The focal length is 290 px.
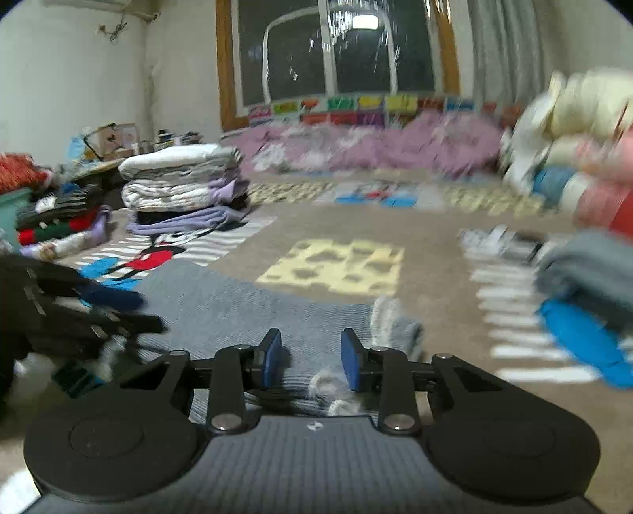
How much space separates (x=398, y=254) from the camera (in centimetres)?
34.3

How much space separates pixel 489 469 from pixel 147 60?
2817 mm

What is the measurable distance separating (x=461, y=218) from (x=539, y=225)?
0.161 metres

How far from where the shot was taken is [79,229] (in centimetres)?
45.8

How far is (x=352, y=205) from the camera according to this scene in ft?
1.966

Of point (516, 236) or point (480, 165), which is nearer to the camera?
point (516, 236)

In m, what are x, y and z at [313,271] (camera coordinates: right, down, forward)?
(0.000, 0.004, 0.319)

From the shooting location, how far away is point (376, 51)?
1340mm

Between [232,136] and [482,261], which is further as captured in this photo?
[232,136]

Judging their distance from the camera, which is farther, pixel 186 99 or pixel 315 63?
pixel 186 99

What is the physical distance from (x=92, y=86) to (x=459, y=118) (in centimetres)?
232.1

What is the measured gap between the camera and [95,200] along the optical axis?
19.75 inches

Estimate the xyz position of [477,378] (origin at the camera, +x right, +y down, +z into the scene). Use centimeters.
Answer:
(4.7, 3.2, 7.1)

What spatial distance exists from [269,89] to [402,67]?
840mm

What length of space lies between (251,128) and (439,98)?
114.4cm

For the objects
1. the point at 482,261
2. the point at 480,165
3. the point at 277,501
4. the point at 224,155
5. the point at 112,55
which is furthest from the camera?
the point at 112,55

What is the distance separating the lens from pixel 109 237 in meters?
0.525

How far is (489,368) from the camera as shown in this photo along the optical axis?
0.158m

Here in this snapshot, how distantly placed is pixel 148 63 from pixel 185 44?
0.421 metres

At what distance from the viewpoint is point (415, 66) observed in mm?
1345

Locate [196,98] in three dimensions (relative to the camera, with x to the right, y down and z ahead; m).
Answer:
(-0.852, -1.232, 1.769)

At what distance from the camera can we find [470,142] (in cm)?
109.9

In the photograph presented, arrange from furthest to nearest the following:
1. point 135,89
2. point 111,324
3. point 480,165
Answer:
point 135,89, point 480,165, point 111,324
